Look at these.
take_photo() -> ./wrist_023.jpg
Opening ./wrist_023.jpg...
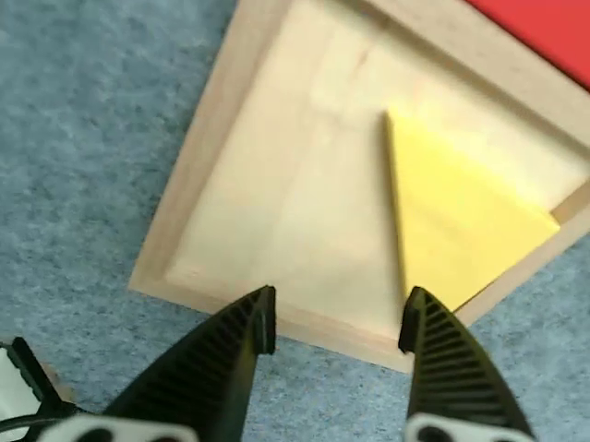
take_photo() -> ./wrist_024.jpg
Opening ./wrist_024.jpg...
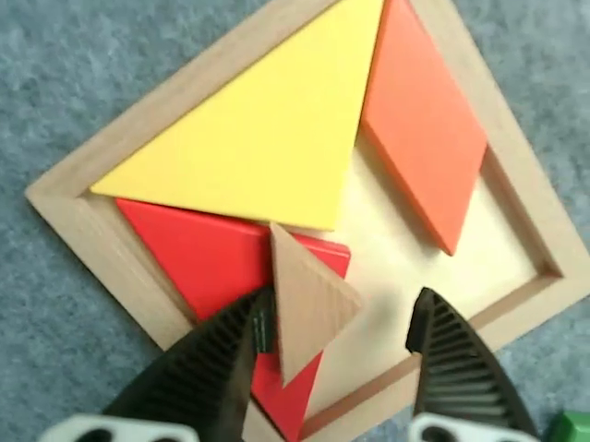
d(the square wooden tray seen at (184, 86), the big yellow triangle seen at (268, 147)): 2.6 centimetres
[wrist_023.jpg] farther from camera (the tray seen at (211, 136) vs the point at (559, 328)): the point at (559, 328)
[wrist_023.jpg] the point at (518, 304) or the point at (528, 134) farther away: the point at (518, 304)
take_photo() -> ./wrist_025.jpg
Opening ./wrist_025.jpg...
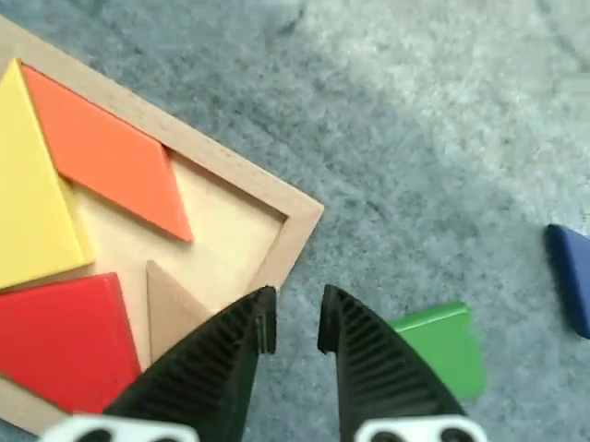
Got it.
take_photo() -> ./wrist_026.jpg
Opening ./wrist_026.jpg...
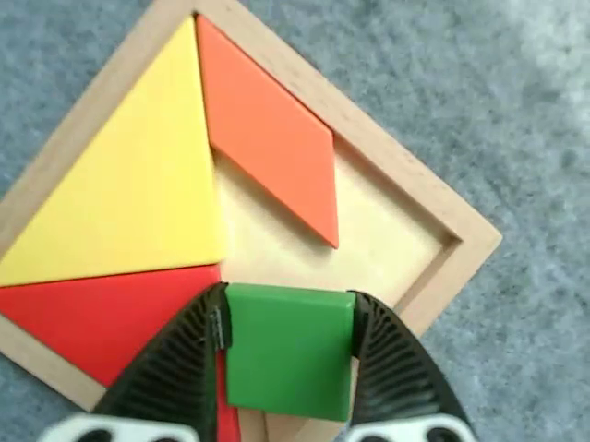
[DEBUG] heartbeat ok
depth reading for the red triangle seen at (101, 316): 12.2 centimetres
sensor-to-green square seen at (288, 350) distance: 11.3 centimetres
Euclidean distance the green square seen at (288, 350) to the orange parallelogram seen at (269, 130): 6.2 centimetres
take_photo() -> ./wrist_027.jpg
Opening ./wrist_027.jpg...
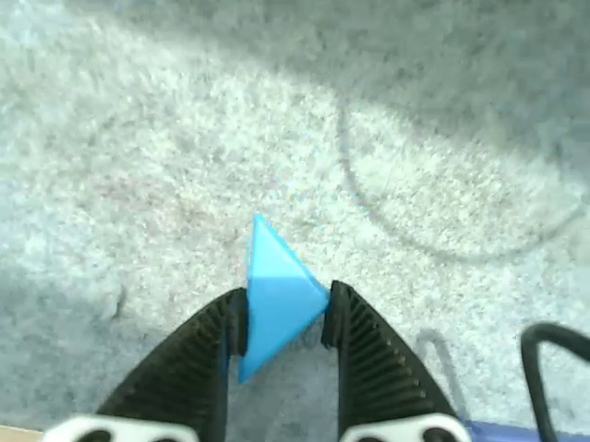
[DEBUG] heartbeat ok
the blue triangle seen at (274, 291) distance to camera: 12.2 centimetres
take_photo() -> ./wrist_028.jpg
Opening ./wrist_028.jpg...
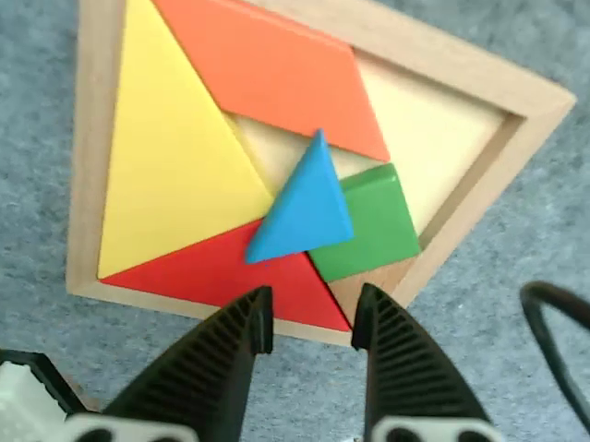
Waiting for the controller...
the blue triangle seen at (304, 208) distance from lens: 11.6 centimetres
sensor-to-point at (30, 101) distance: 11.3 centimetres
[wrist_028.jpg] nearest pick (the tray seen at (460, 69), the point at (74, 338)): the tray seen at (460, 69)
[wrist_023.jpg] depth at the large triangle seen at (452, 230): 13.2 centimetres
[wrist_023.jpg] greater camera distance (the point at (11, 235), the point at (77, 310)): the point at (77, 310)
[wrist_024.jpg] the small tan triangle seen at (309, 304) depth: 11.6 centimetres
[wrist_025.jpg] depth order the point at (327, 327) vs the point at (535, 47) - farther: the point at (535, 47)
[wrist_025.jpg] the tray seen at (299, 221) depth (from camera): 14.8 centimetres
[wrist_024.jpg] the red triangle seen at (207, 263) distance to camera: 12.0 centimetres
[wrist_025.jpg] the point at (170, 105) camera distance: 14.8 centimetres
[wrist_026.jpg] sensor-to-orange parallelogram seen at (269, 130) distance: 11.9 centimetres
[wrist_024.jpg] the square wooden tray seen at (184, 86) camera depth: 10.9 centimetres
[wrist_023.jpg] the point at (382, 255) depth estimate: 14.5 centimetres
